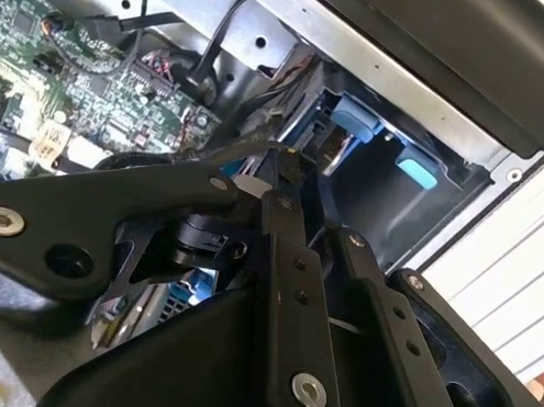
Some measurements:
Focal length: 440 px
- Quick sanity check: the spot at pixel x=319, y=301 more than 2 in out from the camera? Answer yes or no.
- Yes
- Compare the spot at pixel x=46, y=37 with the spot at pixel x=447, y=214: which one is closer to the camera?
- The spot at pixel x=447, y=214
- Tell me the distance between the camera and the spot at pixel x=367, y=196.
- 9.7 in
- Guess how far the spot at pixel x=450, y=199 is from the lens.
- 6.7 in
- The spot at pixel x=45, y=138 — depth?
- 7.6 in
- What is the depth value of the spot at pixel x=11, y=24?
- 11.3 in
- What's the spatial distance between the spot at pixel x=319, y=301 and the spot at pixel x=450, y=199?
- 4.3 in
